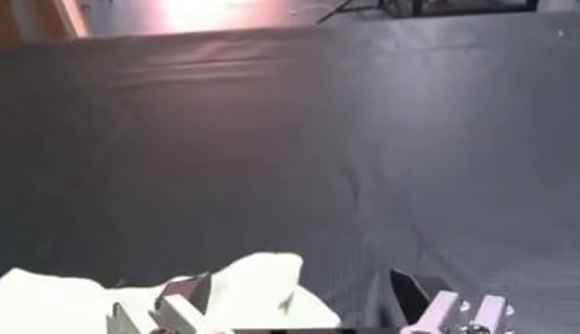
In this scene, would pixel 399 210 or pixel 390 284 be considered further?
pixel 399 210

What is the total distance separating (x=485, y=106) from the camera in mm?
355

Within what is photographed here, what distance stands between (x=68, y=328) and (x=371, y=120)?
238mm

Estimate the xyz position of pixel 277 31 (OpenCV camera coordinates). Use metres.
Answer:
(-0.013, -0.136, 0.486)

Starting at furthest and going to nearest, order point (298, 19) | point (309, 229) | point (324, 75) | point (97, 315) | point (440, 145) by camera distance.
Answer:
point (298, 19) > point (324, 75) > point (440, 145) > point (309, 229) > point (97, 315)

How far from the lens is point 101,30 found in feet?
9.218

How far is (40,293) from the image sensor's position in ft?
0.824

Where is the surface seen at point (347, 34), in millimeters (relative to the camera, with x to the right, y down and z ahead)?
(55, -128, 467)

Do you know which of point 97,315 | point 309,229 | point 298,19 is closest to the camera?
point 97,315

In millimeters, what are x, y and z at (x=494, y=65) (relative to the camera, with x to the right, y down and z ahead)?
(168, -84, 400)

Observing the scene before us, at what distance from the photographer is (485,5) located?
2.396m

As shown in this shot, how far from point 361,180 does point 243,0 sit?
280.9 centimetres

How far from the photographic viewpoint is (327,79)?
1.334 feet

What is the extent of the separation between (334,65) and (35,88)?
281 millimetres

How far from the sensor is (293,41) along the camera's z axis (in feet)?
1.527

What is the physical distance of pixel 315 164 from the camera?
323 mm

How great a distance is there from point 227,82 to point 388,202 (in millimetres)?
196

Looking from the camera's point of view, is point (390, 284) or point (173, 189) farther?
point (173, 189)

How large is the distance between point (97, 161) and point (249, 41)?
201mm

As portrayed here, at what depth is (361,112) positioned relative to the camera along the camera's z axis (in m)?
0.366

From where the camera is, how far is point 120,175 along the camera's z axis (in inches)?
13.22

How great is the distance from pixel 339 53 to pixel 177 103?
0.497ft
